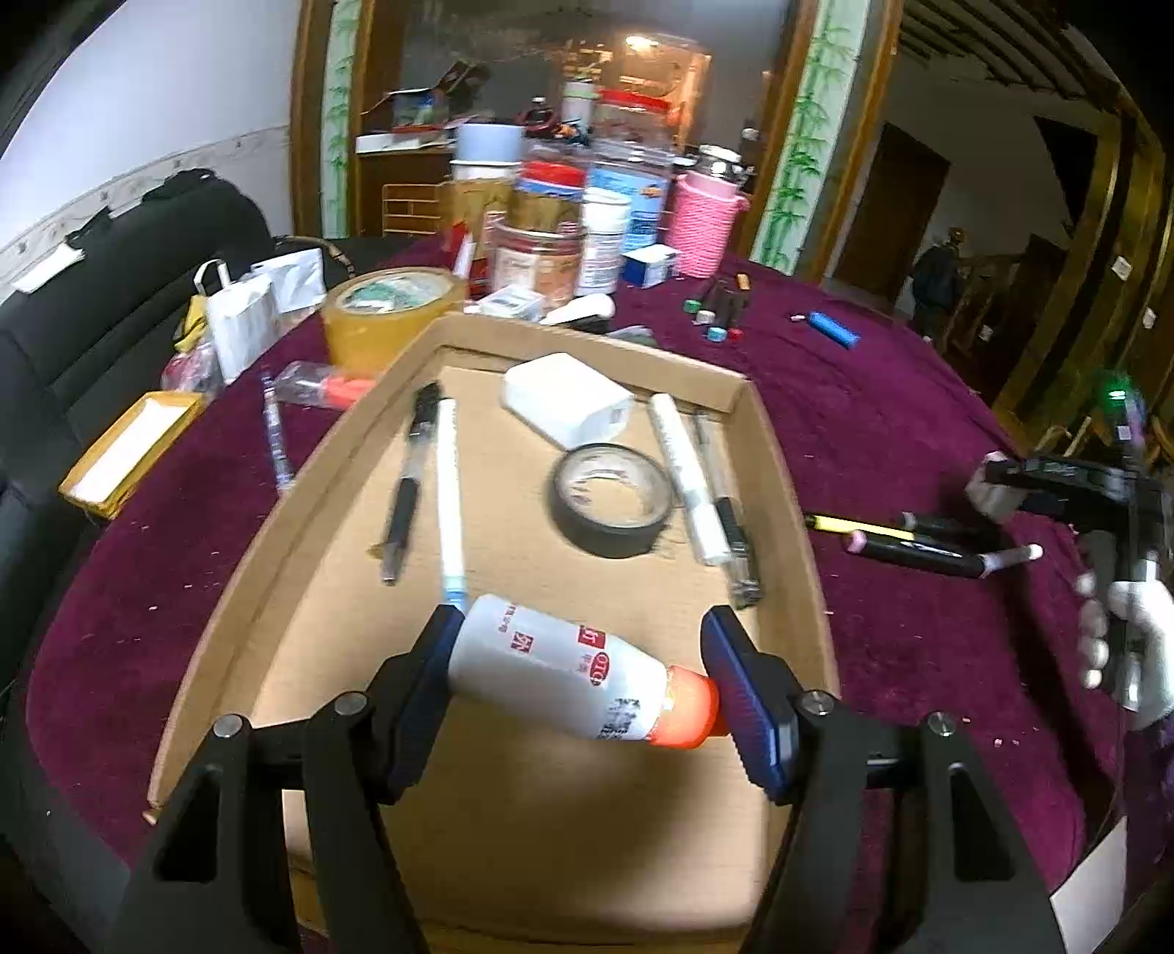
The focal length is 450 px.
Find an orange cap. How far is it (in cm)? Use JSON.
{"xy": [687, 720], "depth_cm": 9.7}
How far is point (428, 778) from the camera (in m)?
0.13
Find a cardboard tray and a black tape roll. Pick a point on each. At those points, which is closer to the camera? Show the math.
Cardboard tray: at (527, 833), depth ~ 12.1 cm
Black tape roll: at (593, 461), depth ~ 22.8 cm
Compare the depths: 12.1 < 22.8
Answer: cardboard tray
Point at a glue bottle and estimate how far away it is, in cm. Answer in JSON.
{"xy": [569, 677], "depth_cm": 9.5}
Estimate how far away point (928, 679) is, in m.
0.18
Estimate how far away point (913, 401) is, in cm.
43.5
